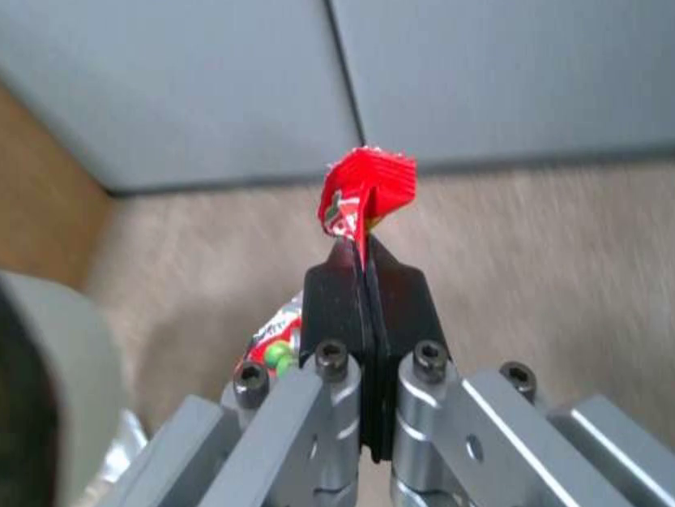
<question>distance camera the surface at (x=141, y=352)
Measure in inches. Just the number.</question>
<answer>23.4</answer>
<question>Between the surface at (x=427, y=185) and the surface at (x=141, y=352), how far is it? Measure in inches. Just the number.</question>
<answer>18.7</answer>
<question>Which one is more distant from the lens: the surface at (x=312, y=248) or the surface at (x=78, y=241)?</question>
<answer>surface at (x=78, y=241)</answer>
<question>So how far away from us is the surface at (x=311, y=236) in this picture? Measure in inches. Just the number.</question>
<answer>23.7</answer>
